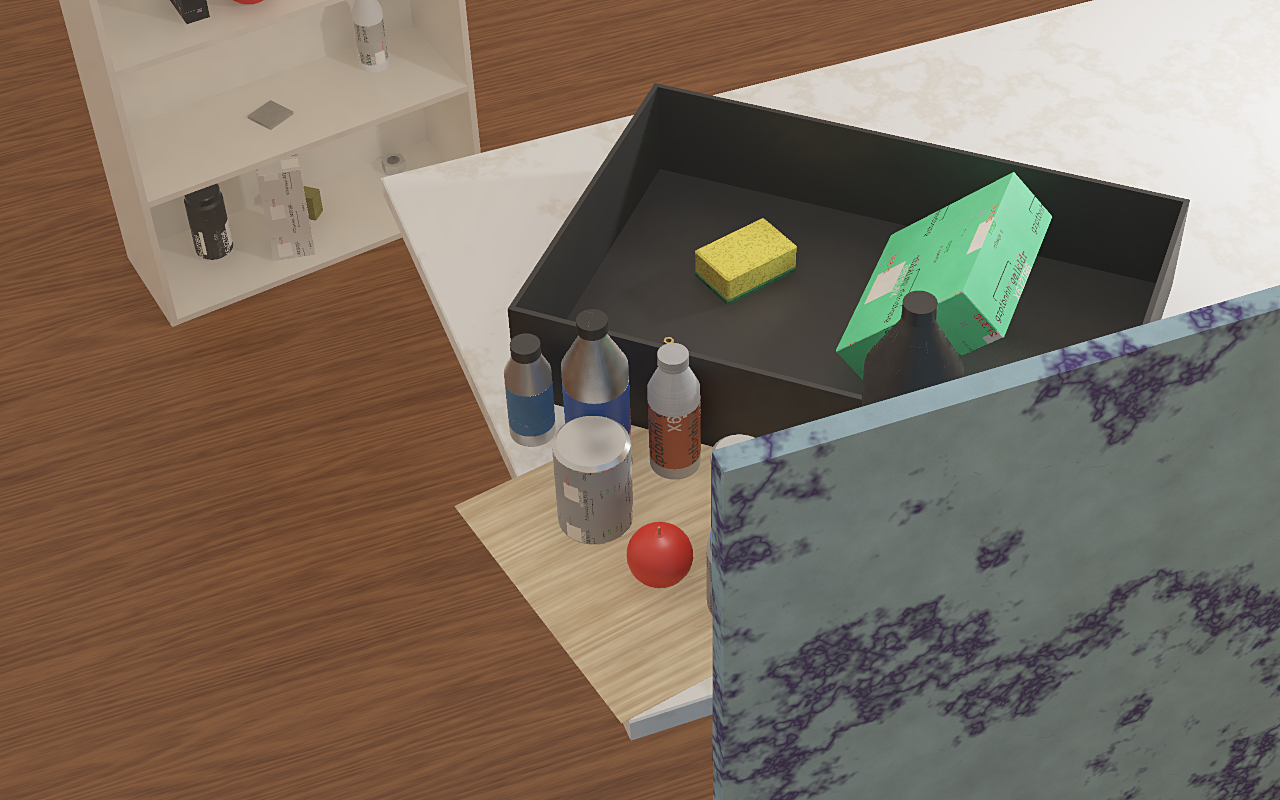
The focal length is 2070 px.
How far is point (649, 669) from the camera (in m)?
1.887
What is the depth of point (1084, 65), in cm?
252.2
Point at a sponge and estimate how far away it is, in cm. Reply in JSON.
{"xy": [745, 261], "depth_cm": 222.2}
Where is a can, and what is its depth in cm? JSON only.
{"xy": [593, 479], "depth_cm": 192.5}
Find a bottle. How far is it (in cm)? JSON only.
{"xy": [529, 393], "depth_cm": 203.7}
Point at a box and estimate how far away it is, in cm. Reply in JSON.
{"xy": [956, 267], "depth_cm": 203.9}
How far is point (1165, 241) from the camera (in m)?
2.192
